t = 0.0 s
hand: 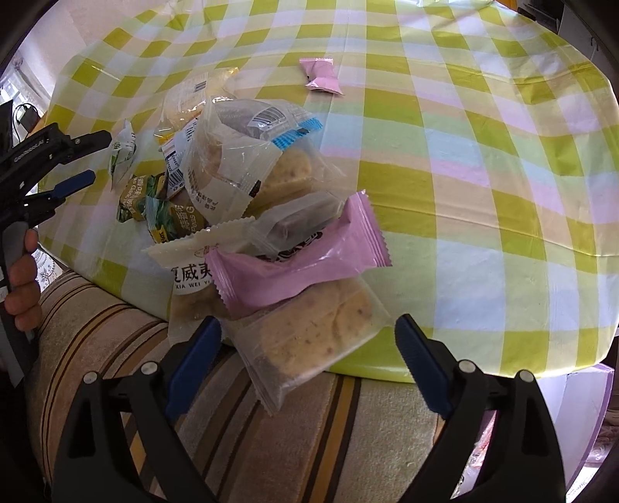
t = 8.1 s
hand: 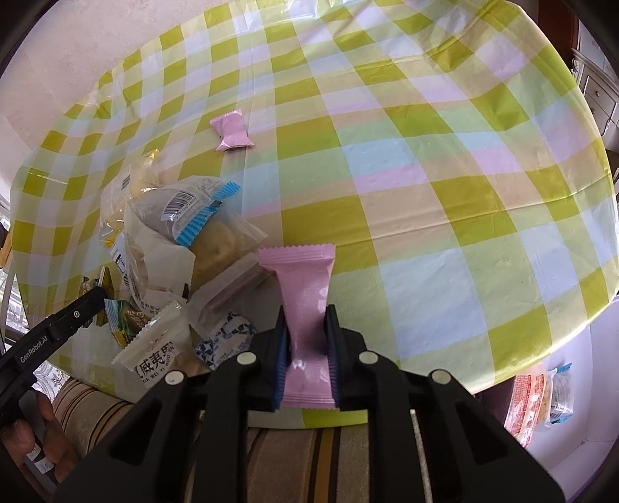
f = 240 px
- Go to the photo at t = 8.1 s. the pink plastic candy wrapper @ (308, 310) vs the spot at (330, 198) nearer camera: the pink plastic candy wrapper @ (308, 310)
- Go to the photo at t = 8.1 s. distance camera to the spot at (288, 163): 19.2 centimeters
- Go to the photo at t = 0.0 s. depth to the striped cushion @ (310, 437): 8.7 centimeters
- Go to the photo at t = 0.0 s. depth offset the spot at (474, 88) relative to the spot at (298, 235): 5.8 centimeters
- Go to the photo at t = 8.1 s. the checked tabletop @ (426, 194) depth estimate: 15.3 centimeters
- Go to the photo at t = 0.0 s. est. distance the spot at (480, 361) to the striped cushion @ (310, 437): 11.0 centimeters
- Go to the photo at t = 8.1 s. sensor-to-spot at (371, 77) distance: 23.2 centimeters
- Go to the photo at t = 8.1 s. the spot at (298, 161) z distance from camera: 19.0 centimeters
